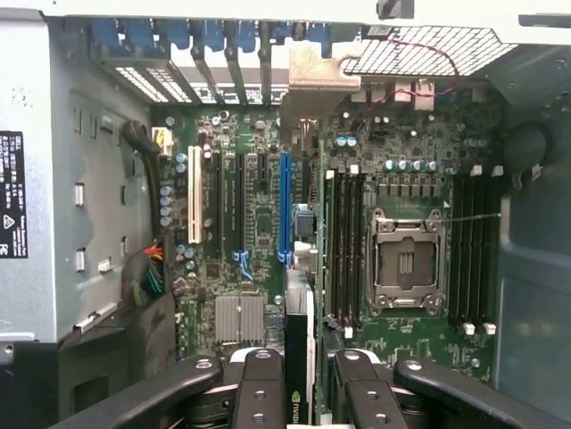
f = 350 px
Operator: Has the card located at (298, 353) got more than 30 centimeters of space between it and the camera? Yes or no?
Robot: No
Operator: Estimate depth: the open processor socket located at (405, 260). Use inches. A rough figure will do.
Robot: Looks like 13 inches.
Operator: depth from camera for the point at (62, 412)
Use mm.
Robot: Approximately 183 millimeters.
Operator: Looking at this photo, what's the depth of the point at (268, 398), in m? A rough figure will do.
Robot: 0.08 meters from the camera.
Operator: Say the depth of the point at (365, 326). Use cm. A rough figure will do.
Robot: It's roughly 34 centimeters from the lens.
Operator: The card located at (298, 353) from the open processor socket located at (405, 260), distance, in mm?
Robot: Roughly 238 millimeters.
